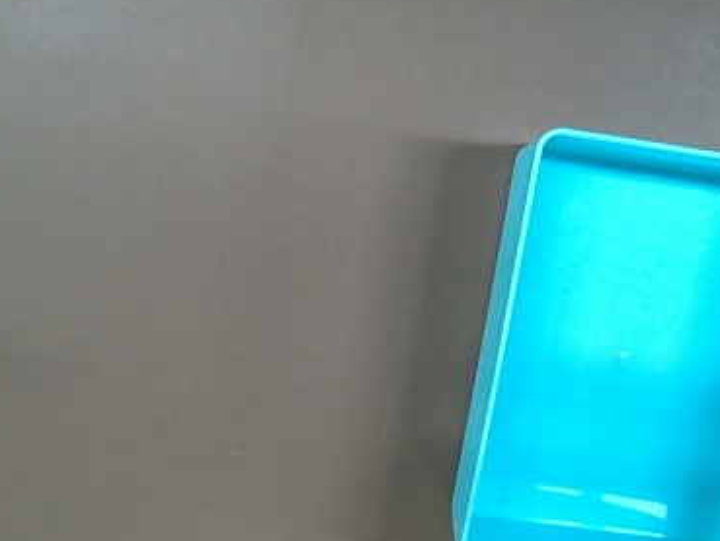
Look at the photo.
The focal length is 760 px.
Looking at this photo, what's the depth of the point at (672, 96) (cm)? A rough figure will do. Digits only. 56
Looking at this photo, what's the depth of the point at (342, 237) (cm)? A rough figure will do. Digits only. 58
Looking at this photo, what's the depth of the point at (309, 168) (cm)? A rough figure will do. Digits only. 57
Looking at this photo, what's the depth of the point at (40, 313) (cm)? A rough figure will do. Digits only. 59
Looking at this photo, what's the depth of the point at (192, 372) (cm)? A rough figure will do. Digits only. 59
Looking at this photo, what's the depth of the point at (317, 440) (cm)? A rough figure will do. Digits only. 61
